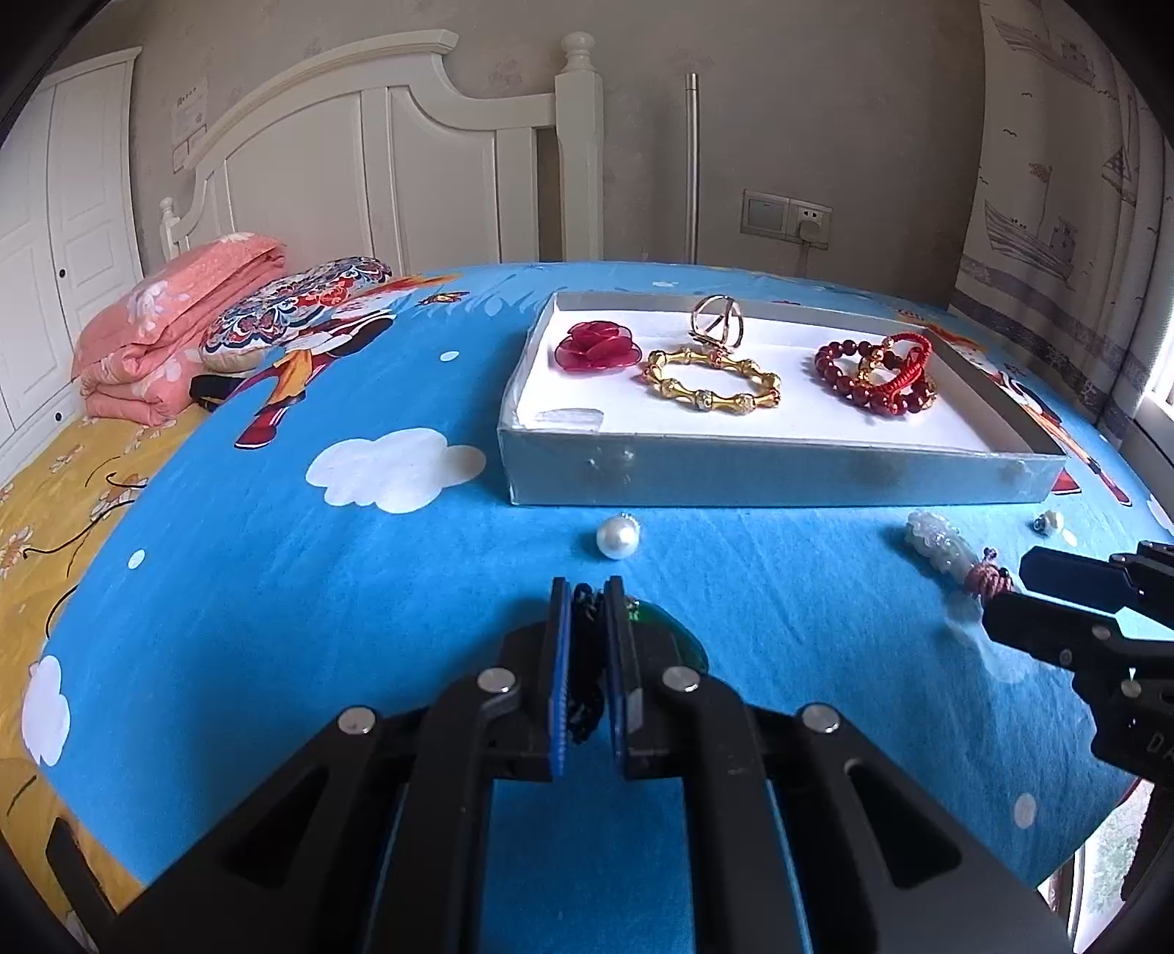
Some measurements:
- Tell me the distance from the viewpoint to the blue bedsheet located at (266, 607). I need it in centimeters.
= 12.6
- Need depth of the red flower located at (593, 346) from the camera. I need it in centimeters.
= 23.7
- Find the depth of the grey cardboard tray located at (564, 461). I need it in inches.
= 5.9
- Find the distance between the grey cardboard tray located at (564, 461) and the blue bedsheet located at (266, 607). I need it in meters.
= 0.119
